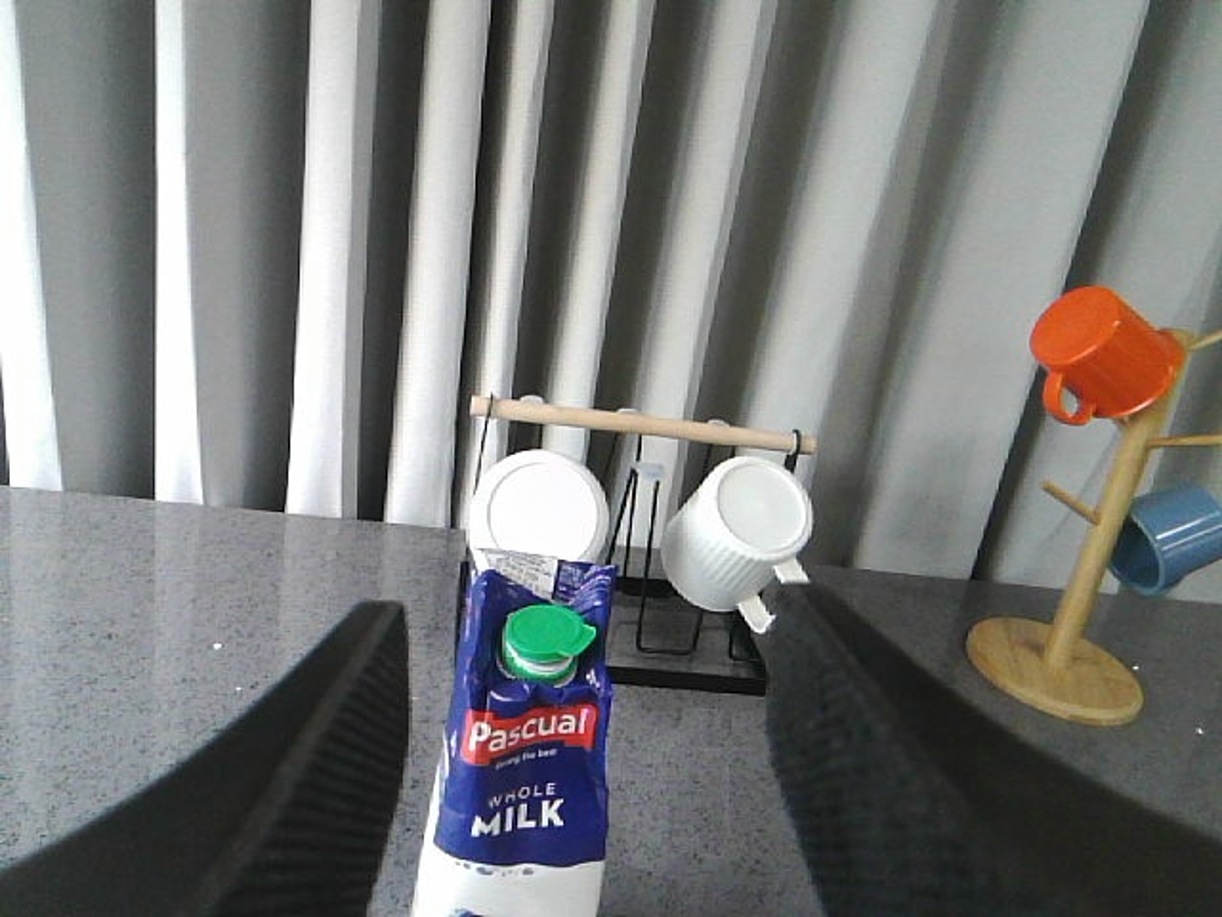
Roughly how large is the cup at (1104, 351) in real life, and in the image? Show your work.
Actual size ≈ 8.5 cm
Opposite edges: (1057, 416), (1134, 312)
Size in the image = √((1134 − 1057)² + (416 − 312)²) = 129 px
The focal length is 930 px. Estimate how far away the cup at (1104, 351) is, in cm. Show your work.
Distance from the camera = focal length × actual size / size in the image = 930 × 8.5 / 129 = 61.3 cm
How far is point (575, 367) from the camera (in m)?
0.788
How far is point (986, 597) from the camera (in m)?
0.866
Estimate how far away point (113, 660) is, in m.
0.594
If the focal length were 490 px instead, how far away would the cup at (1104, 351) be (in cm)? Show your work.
Distance from the camera = focal length × actual size / size in the image = 490 × 8.5 / 129 = 32.3 cm
